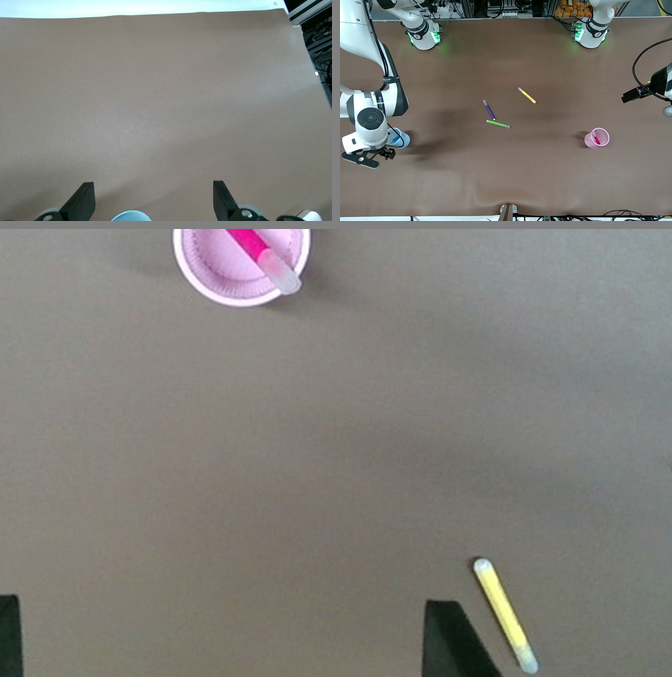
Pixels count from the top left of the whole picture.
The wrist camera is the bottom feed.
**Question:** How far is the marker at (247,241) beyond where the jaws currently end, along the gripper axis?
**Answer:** 326 millimetres

